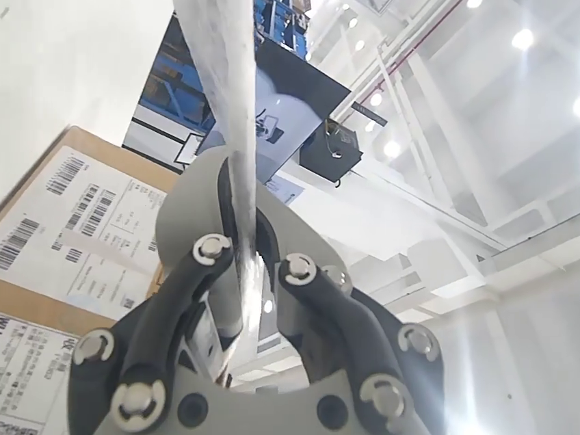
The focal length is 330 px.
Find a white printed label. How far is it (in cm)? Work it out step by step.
Position in the image: (75, 240)
Endpoints: (50, 296), (103, 164)
Apparent size = sqrt((103 - 50)^2 + (296 - 164)^2) = 142 px
True size: about 9.4 cm
Distance from the camera = focal length * true size / apparent size = 330 * 9.4 / 142 = 21.8 cm
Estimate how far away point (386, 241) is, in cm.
500.6
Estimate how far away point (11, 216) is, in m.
0.189
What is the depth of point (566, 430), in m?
3.194
